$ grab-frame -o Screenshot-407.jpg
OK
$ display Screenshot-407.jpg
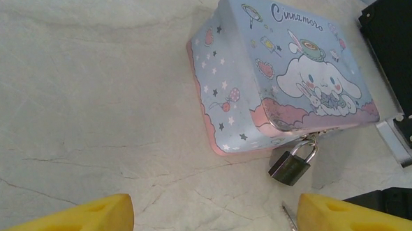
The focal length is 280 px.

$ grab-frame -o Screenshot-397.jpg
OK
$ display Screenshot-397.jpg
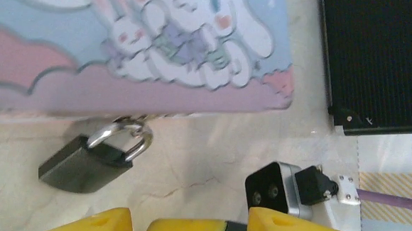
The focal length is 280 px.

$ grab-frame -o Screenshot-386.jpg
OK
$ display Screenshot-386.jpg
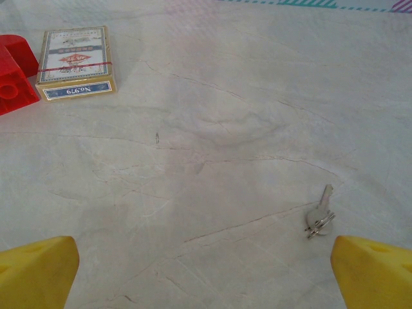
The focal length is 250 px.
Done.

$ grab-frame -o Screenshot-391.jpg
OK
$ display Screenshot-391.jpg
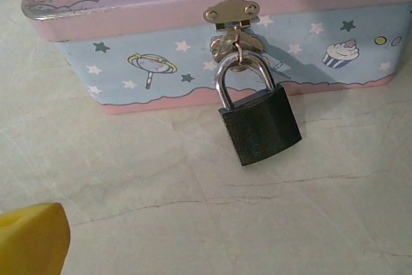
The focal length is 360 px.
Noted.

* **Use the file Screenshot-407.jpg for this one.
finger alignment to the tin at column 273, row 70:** 46 mm to the right and 3 mm up
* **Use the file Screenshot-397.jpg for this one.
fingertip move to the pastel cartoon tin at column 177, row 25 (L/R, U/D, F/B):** 4 mm to the left, 59 mm up and 35 mm forward
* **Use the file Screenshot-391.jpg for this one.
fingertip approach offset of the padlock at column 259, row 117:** 70 mm
